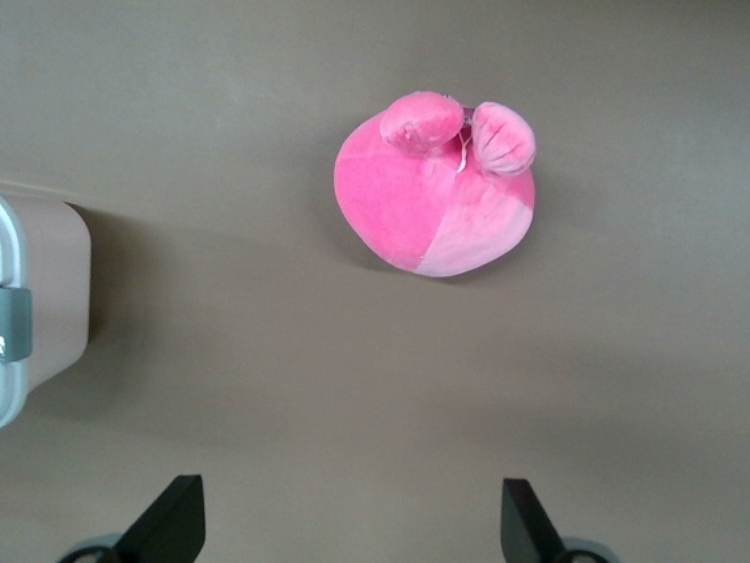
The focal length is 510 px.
Input: Rejecting the object shown lower in the frame, which of the toy or the lid would be chosen?
Output: the toy
Input: To swap the lid and the toy, which way should someone at the camera slide the lid, right or left?
Output: right
Input: To swap the places of the toy and the lid, which way in the image must the lid move, right or left?
Output: right
